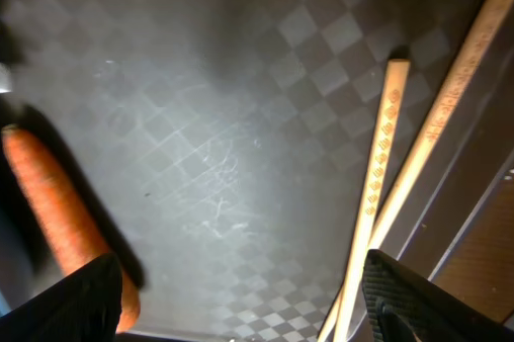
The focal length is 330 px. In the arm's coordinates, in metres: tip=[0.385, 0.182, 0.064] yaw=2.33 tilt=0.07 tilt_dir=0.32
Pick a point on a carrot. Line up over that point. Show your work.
Carrot: at (70, 230)
Spot straight below the gripper: (240, 158)
Gap right in the image ≈ -0.085 m
Gap up in the image ≈ -0.034 m
Image right, in the arm's axes = (cos(yaw), sin(yaw)) = (cos(2.33), sin(2.33)) = (-0.688, 0.725)
Image up, in the arm's axes = (-sin(yaw), cos(yaw)) = (-0.725, -0.688)
Move = gap right * image right + gap up * image up = -0.085 * (-0.688, 0.725) + (-0.034) * (-0.725, -0.688) = (0.083, -0.038) m
Target = tip + move = (0.385, 0.182) + (0.083, -0.038) = (0.468, 0.144) m
Distance to move = sqrt(0.083^2 + (-0.038)^2) = 0.091 m
Lined up to begin with (within 0.02 m)? 0.091 >= 0.02, so no
